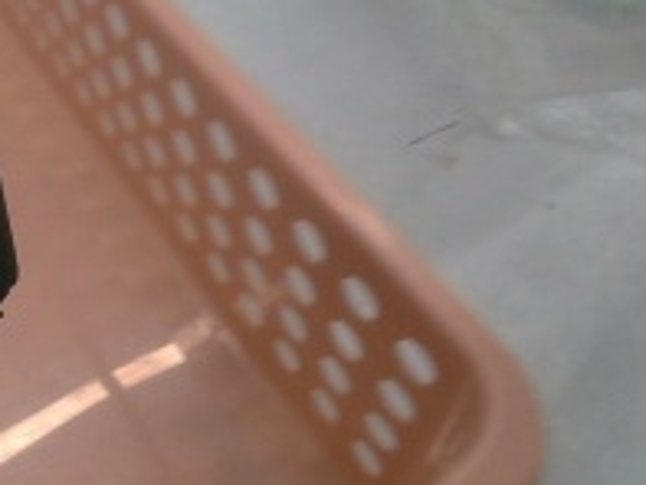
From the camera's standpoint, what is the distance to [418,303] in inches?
4.53

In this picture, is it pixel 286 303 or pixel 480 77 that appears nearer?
pixel 286 303

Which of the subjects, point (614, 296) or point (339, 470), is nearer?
point (339, 470)

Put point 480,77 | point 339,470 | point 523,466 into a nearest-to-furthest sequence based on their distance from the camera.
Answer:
point 523,466, point 339,470, point 480,77

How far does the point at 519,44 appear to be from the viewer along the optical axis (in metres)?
0.274

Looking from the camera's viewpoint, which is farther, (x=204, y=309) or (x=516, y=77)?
(x=516, y=77)

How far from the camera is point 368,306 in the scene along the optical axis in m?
0.128

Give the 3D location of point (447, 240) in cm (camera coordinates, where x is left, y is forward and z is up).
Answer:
(-3.9, 22.1, 0.1)

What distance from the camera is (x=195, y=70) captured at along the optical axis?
14.2 cm

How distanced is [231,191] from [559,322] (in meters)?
0.110

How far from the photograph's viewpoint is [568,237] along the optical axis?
226mm

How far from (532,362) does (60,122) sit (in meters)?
0.164

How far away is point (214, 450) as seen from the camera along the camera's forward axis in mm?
178

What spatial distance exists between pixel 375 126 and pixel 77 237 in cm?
10.4

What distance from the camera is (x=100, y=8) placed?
0.168 metres

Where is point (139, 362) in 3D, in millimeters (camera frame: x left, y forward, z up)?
(48, 189, -31)

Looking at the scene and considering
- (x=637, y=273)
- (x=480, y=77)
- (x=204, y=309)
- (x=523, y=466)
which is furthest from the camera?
(x=480, y=77)

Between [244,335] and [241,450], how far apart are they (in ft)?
0.093

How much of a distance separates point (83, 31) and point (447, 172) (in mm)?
121

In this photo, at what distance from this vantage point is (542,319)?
20.9cm

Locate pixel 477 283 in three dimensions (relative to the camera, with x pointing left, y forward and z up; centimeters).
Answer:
(-4.6, 21.4, -1.2)

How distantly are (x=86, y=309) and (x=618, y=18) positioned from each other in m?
0.236

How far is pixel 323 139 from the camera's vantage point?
0.785 feet
